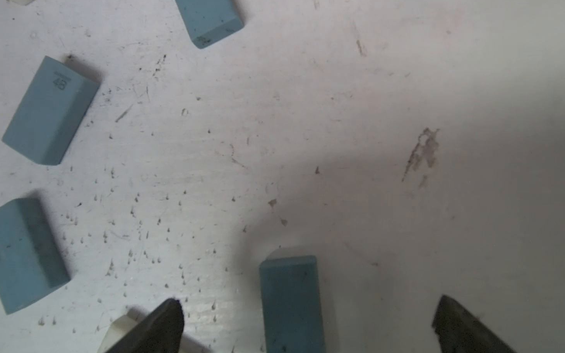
distance between the tabletop at x=377, y=94 and the spot at pixel x=82, y=293:
17 centimetres
depth reading for the blue eraser at x=293, y=319:
11 centimetres
the tabletop at x=377, y=94 depth (from camera):
12 centimetres
range to the spot at pixel x=125, y=266:
14 centimetres
closer to viewer the spot at pixel x=62, y=25 vs the spot at pixel x=485, y=202:
the spot at pixel x=485, y=202
camera-to-spot at pixel x=82, y=293 distance:
14 centimetres
